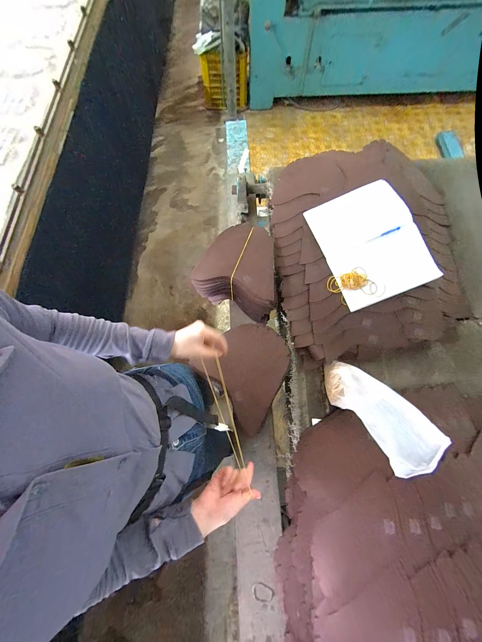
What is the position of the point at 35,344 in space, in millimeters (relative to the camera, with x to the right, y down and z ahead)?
(-199, 23, 207)

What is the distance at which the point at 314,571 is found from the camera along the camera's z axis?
46.2 centimetres

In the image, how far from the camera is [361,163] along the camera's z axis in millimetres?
677

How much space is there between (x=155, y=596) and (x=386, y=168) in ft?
7.30

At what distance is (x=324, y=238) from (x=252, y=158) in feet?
5.30

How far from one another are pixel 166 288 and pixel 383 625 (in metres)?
1.58

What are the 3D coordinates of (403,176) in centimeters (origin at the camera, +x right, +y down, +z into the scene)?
(51.0, -45.4, 67.0)

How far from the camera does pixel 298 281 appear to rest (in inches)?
25.60

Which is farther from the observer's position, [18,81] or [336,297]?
[18,81]

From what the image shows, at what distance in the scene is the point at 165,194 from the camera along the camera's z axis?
1.71 meters

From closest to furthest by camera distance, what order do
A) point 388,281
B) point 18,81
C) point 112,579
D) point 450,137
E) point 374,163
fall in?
1. point 112,579
2. point 388,281
3. point 374,163
4. point 18,81
5. point 450,137

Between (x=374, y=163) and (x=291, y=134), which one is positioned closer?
(x=374, y=163)

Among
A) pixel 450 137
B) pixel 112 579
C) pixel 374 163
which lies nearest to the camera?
pixel 112 579

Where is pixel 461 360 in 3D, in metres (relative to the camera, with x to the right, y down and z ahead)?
(0.647, 0.117, 0.625)

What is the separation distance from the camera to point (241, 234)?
655 mm

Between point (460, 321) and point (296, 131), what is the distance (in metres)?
2.01

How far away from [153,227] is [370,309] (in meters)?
1.62

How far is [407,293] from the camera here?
59.4 cm

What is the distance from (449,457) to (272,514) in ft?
1.45

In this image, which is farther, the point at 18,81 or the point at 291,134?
the point at 291,134

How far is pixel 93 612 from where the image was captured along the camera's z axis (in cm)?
112.3

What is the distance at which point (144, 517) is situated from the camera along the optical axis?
356 mm

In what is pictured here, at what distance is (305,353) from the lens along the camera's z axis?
1.989 ft
